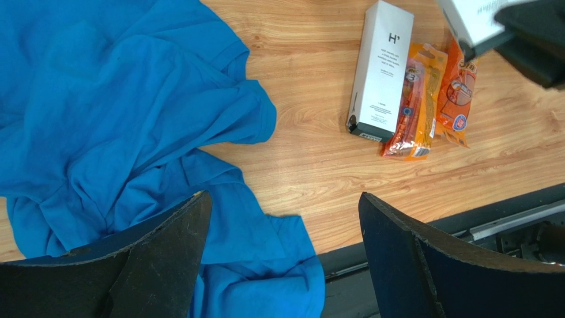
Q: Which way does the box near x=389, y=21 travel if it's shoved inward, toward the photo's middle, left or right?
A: left
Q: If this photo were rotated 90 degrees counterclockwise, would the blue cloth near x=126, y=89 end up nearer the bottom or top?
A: bottom
